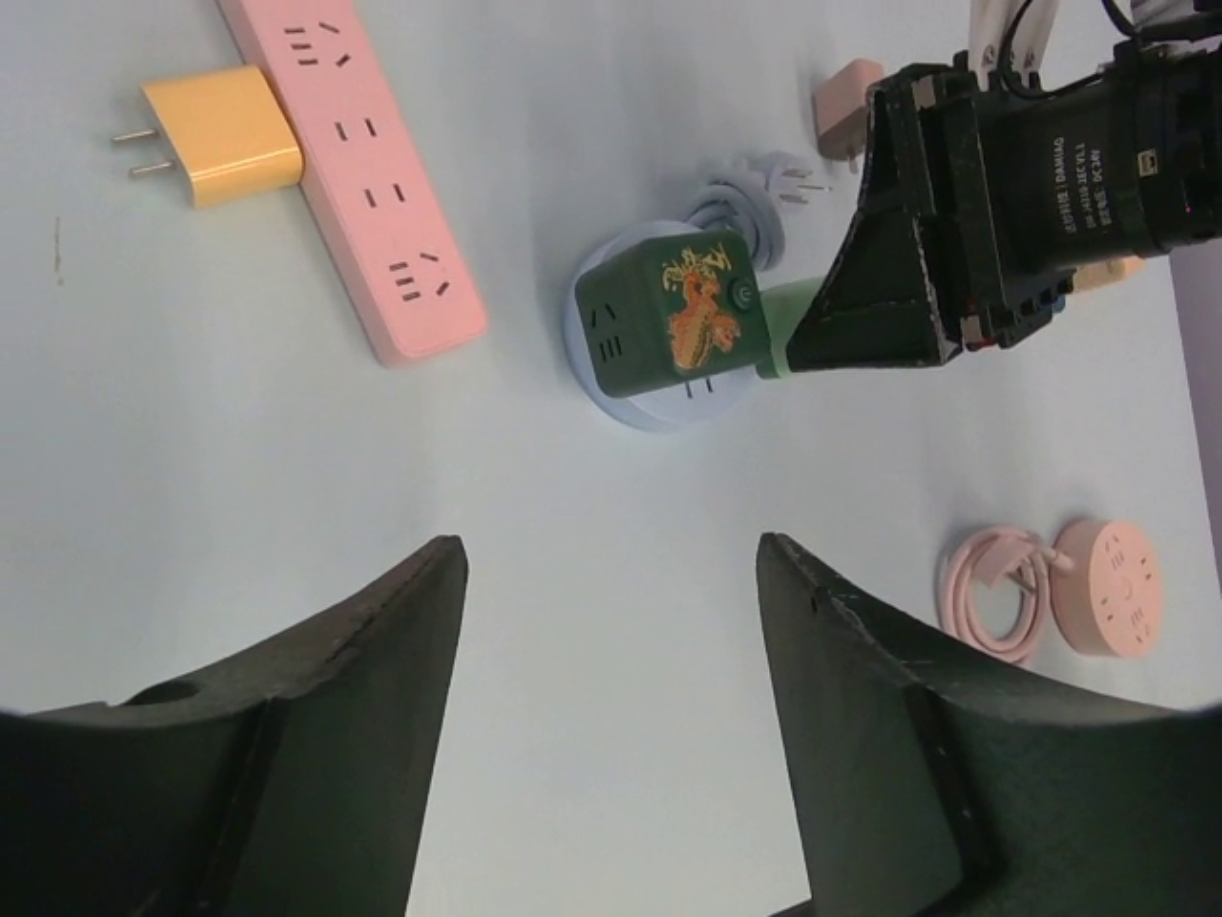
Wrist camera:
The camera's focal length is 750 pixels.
Suppose the picture is shown in a mirror. Does the pink power strip then appear on the right?
yes
Moving from the yellow plug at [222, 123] to the dark green cube at [673, 316], does the horizontal pixel coordinate increase?
yes
In the camera image, the dark green cube at [673, 316] is absent from which side of the yellow plug: left or right?
left
Drag the pink power strip horizontally toward the nearest side edge of the frame. Which of its sides is at the front, left or right?
left
